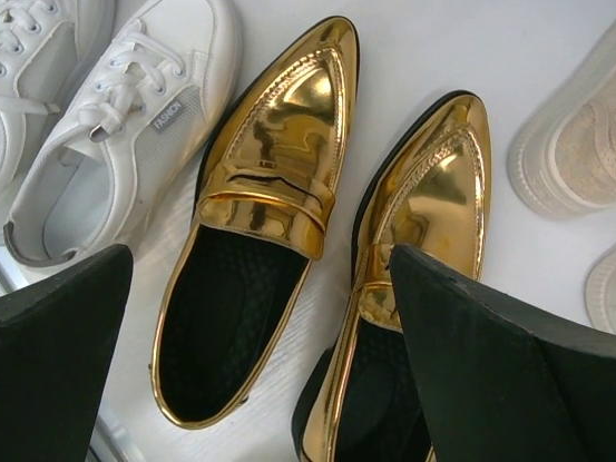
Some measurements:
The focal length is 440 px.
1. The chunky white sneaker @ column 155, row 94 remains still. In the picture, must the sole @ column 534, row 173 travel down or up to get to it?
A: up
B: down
A
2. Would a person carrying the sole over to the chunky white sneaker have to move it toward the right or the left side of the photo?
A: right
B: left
B
